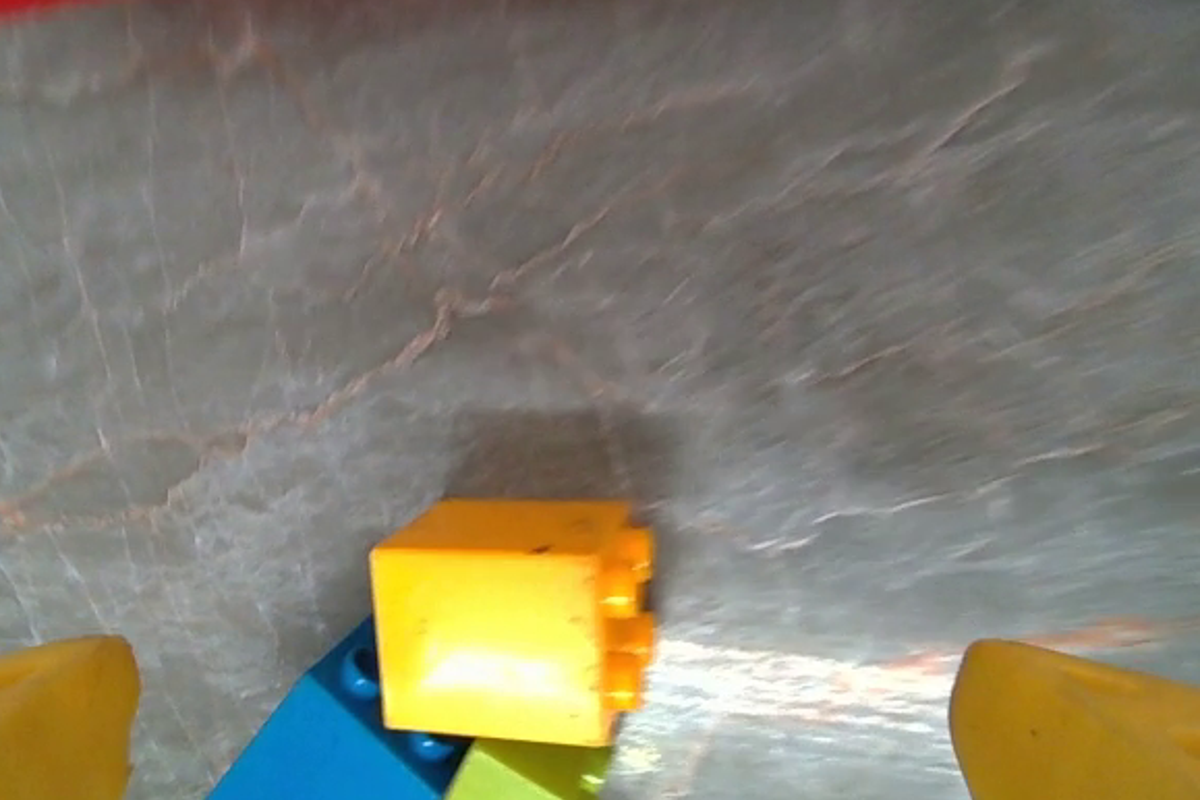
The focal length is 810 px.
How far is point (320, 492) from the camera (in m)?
0.171
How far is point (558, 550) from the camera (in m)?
0.128
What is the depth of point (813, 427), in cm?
14.4
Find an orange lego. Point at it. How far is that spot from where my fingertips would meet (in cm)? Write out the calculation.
Where the fingertips would meet: at (548, 679), depth ≈ 9.3 cm
Orange lego: at (510, 620), depth ≈ 12.8 cm
Forward = object depth - fingertip depth = 12.8 - 9.3 = 3.5 cm
Right of the fingertips ≈ -0.6 cm
Down from the fingertips ≈ 0.4 cm
Total distance = √(forward² + right² + down²) = √(3.5² + (-0.6)² + 0.4²) = 3.6 cm
